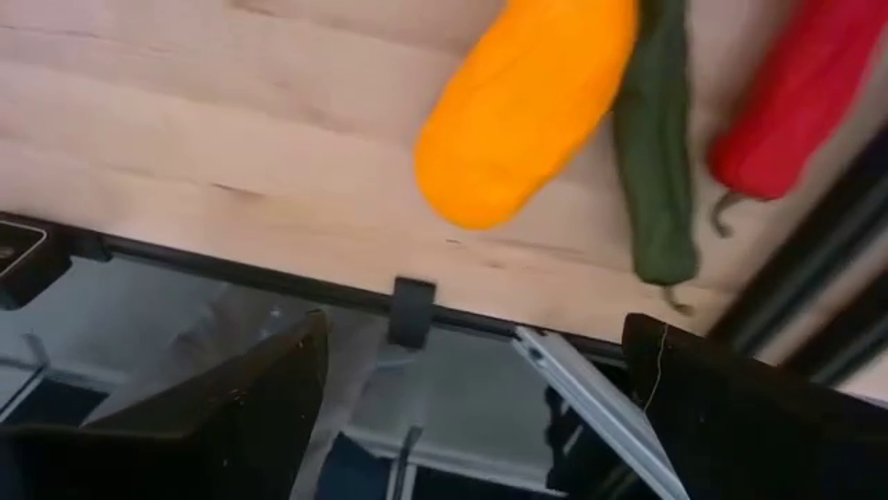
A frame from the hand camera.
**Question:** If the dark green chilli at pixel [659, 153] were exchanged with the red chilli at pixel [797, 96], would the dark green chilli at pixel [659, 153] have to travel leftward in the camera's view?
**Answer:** no

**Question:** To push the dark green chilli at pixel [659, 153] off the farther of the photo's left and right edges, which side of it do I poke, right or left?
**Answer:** right

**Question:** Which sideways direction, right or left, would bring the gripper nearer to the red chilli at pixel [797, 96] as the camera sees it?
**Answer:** right

